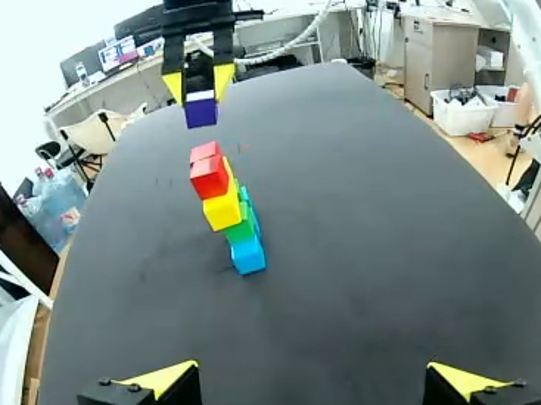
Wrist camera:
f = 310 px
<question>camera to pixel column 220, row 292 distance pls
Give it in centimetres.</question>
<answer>Somewhere near 33.6cm.</answer>
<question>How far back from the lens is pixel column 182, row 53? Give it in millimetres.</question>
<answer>About 296mm from the camera.</answer>
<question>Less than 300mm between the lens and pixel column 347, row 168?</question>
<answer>no</answer>
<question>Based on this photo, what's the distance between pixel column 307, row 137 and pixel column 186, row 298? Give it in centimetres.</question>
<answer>It comes to 34.4cm.</answer>
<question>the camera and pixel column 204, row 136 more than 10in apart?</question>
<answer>yes</answer>
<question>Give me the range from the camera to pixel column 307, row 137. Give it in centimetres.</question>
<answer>About 54.4cm from the camera.</answer>
